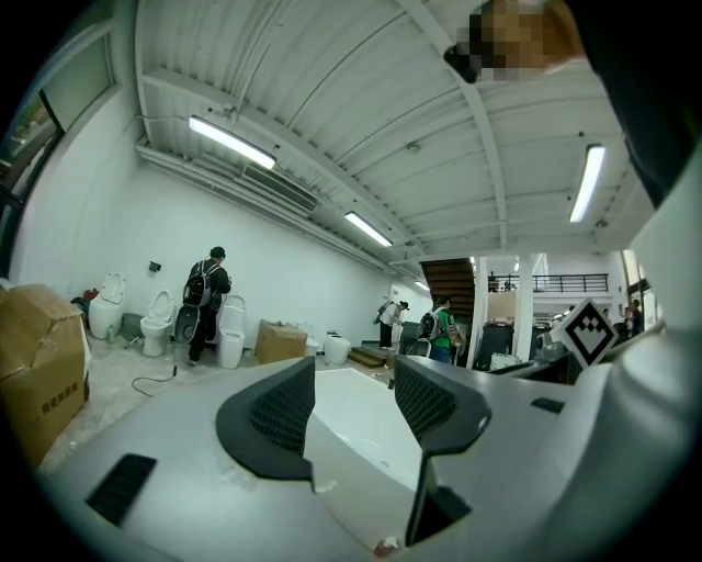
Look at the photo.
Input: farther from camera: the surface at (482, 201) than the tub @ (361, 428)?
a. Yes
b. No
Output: a. Yes
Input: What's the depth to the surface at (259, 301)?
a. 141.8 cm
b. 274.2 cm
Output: b. 274.2 cm
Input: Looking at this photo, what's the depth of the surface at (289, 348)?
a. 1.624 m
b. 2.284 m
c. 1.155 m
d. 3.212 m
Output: b. 2.284 m
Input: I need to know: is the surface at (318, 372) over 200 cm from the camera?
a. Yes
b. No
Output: b. No
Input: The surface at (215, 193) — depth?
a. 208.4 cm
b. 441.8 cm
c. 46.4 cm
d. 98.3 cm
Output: a. 208.4 cm
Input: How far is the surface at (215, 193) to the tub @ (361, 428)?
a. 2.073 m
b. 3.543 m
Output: b. 3.543 m
